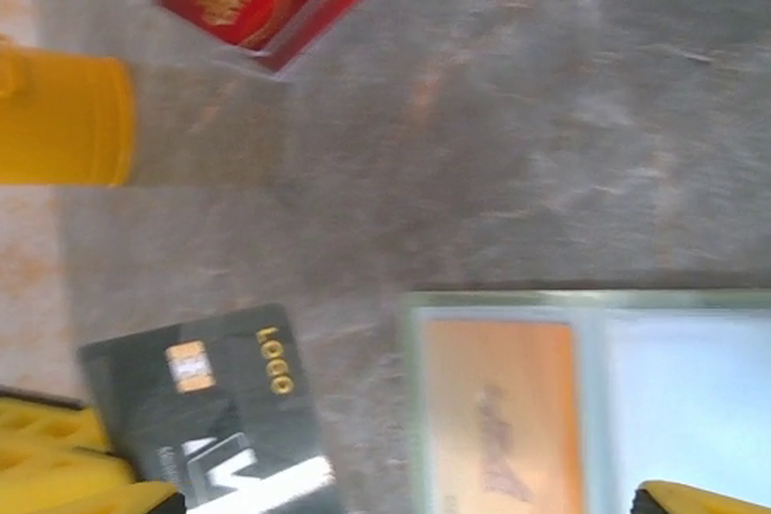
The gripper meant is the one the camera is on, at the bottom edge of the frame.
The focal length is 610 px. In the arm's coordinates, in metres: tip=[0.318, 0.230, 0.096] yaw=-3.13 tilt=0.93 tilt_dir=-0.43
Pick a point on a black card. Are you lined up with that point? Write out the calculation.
Black card: at (235, 489)
Going straight down, the gripper lands at: (656, 410)
Gap right in the picture ≈ -0.062 m
Gap up in the picture ≈ -0.019 m
Picture right, in the arm's axes = (cos(yaw), sin(yaw)) = (cos(-3.13), sin(-3.13)) = (-1.000, -0.012)
Picture up, in the arm's axes = (-sin(yaw), cos(yaw)) = (0.012, -1.000)
Move = gap right × picture right + gap up × picture up = -0.062 × (-1.000, -0.012) + (-0.019) × (0.012, -1.000) = (0.062, 0.020) m
New position = tip + move = (0.318, 0.230) + (0.062, 0.020) = (0.380, 0.250) m
Length of the move = √(0.062² + 0.020²) = 0.065 m
Lined up (within 0.02 m)? 0.065 ≥ 0.02, so no
